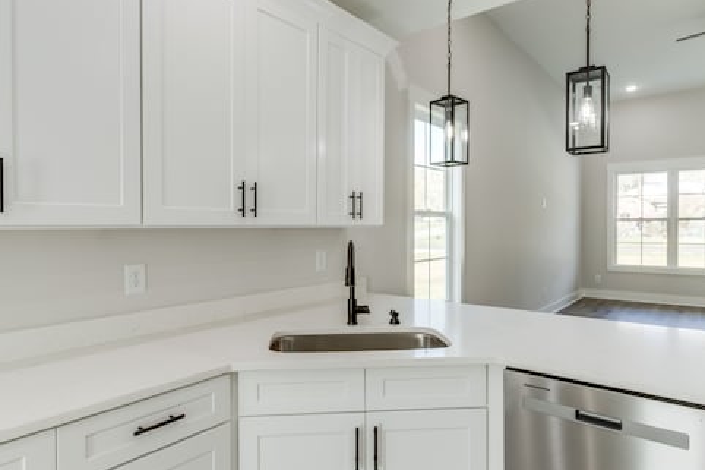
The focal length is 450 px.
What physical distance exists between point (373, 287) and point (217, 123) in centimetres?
160

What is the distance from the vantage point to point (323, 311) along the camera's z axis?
2.35m

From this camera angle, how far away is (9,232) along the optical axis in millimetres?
1442

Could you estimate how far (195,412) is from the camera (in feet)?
4.45

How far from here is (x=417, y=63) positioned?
11.0 ft

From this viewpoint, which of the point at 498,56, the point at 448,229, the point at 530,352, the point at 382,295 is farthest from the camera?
the point at 498,56

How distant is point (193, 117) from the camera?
1.63 m

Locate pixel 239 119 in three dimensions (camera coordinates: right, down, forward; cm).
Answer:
(-45, -45, 177)

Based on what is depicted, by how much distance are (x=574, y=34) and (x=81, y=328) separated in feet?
17.9

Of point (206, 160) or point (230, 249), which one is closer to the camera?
point (206, 160)

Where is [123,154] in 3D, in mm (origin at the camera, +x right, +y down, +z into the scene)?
(-731, -256, 1434)

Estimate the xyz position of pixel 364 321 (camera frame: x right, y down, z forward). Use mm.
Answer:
(58, 405, 2108)

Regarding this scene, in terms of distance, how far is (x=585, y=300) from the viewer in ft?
25.3

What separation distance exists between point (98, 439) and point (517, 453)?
4.28 ft

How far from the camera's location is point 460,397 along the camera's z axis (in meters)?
1.56

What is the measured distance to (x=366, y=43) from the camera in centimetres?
237

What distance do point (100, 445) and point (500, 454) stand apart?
1259mm

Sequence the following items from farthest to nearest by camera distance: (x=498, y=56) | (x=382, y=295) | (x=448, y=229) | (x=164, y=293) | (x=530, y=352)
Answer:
(x=498, y=56) > (x=448, y=229) > (x=382, y=295) > (x=164, y=293) > (x=530, y=352)

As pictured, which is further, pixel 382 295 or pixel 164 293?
pixel 382 295

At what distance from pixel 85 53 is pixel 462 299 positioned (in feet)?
10.9

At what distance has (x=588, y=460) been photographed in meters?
1.42

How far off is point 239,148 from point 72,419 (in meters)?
1.07

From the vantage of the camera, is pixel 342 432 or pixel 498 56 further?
pixel 498 56
